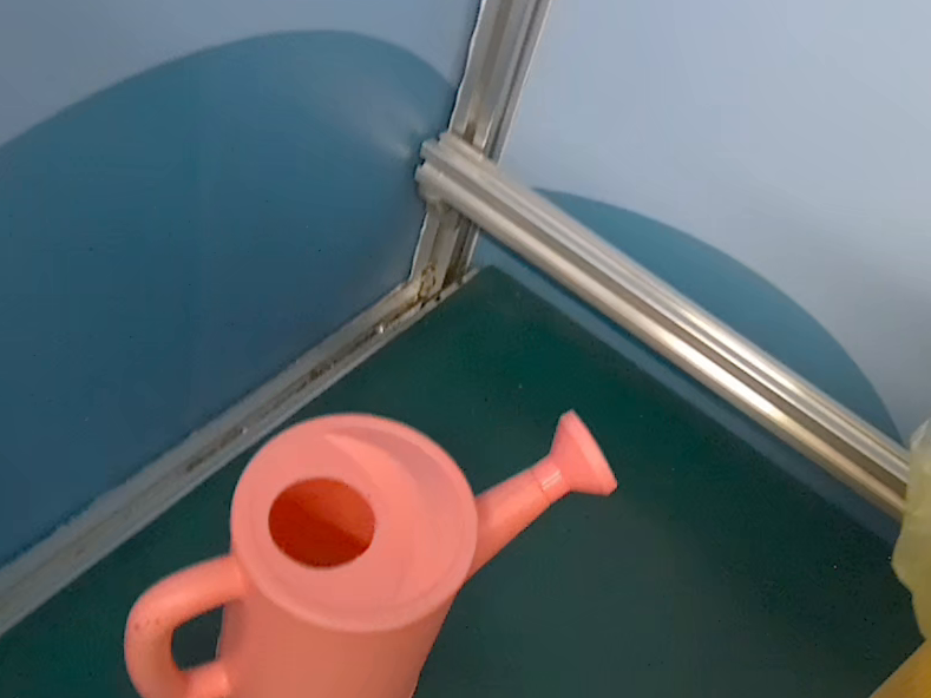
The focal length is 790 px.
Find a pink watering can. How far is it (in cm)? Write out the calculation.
Position in the image: (366, 532)
Edges: (254, 458), (438, 631)
Apparent size = sqrt((438 - 254)^2 + (631 - 458)^2) = 253 px
Actual size: about 9.7 cm
Distance = focal length * actual size / apparent size = 790 * 9.7 / 253 = 30.3 cm
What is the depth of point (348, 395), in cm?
50.5
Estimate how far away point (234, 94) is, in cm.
36.1
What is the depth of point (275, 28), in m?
0.362
